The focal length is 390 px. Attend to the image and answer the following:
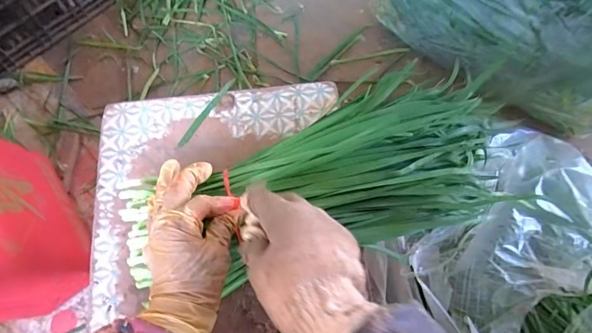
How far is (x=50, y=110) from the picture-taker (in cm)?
79.7

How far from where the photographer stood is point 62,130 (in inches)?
30.84

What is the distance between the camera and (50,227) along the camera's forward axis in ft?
1.962

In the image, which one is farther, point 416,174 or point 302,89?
point 302,89

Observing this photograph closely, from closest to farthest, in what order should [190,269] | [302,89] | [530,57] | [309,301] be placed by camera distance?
[309,301], [190,269], [302,89], [530,57]

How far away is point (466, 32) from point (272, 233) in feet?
1.735

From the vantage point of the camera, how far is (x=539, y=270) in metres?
0.554

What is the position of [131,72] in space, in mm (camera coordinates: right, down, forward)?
(-350, -199, 823)

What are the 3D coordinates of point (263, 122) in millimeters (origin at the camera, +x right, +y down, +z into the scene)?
(-43, -58, 508)

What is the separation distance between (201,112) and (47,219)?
1.060ft

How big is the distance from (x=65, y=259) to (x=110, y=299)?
0.635 feet

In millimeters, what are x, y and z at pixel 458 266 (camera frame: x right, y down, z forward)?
(244, 150, 584)

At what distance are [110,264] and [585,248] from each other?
0.630m

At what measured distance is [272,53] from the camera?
33.16 inches

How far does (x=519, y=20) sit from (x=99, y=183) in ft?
2.013

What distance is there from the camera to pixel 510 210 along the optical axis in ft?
1.858

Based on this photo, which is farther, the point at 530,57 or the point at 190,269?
the point at 530,57

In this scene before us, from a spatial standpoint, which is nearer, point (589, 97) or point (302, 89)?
point (302, 89)

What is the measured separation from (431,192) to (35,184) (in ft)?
2.068

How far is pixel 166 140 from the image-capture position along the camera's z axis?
0.502 meters

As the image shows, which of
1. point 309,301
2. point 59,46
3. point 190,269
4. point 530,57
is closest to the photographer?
point 309,301

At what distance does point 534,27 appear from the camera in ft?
1.825

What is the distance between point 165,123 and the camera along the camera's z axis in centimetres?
50.9
